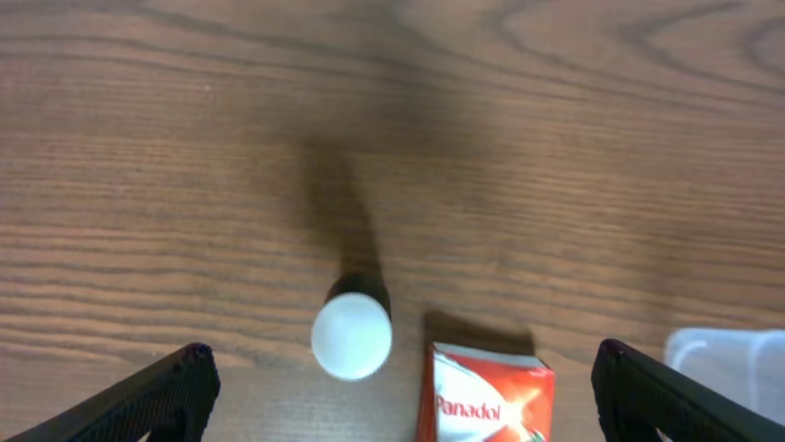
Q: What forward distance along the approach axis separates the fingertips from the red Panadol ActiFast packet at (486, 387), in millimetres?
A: 84 mm in the pointing direction.
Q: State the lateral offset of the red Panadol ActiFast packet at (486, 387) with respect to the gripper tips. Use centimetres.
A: 5.0 cm right, more or less.
